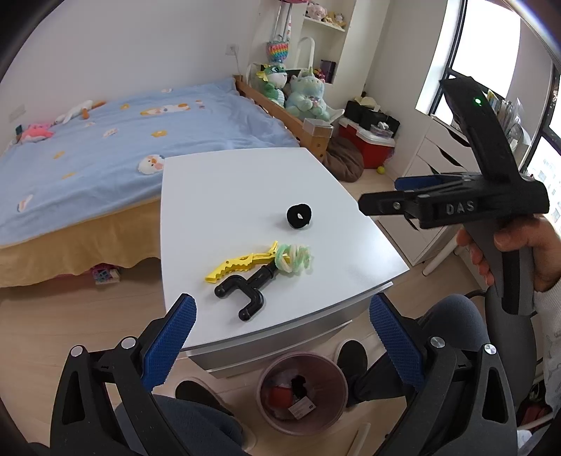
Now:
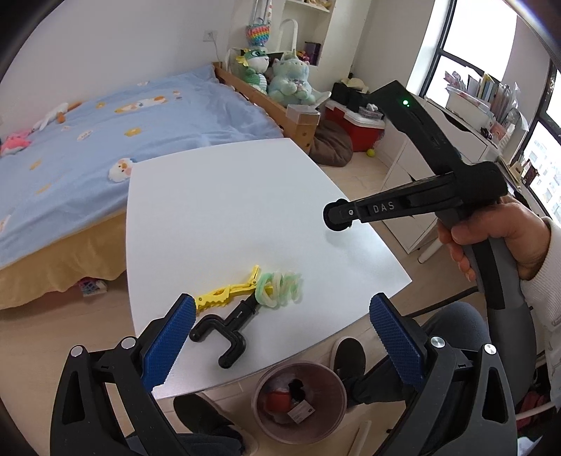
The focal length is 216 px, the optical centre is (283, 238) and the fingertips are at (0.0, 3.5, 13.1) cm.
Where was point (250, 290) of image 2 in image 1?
[270, 258]
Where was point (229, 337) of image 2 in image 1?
[249, 295]
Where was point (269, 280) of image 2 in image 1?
[286, 251]
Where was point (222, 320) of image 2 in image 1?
[245, 280]
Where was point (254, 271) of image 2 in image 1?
[273, 245]
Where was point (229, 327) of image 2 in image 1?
[250, 285]
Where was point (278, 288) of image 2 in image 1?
[293, 257]
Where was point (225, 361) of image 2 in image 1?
[245, 314]
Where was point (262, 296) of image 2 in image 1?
[280, 262]
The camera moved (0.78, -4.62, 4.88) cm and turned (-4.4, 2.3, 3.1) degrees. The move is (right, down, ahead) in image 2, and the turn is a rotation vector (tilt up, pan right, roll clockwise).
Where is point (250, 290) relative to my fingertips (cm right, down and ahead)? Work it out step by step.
Same point in image 1: (270, 258)
Lens distortion: small
With the camera's turn undone = (270, 258) rotated by (4.4, -2.3, -3.1) degrees = (262, 242)
Disparity in y = 242 − 290 = -48 px
Pixels from centre = 242 − 238 = 4 px
Depth = (focal length × move down − pixels from centre × move ahead) ÷ disparity = (216 × (-4.62) − 4 × 4.88) ÷ (-48) = (-997.92 − 19.52) ÷ (-48) = -1017.44 ÷ (-48) = 21.2 cm
Right of the camera ≈ -3.3 cm
Down from the camera ≈ 5.3 cm
From the fingertips = (right, down, depth) − fingertips = (-3.3, 5.3, 21.2) − (0.0, 3.5, 13.1) = (-3.3, 1.8, 8.1) cm
Would closing now pinch that exact spot? no
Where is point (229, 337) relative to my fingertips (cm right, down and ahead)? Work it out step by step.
Same point in image 1: (249, 295)
Lens distortion: too large to triangulate
Depth ≈ 17.8 cm
Right of the camera ≈ -4.9 cm
Down from the camera ≈ 9.1 cm
From the fingertips = (right, down, depth) − fingertips = (-4.9, 9.1, 17.8) − (0.0, 3.5, 13.1) = (-4.9, 5.6, 4.7) cm
Would closing now pinch that exact spot? no
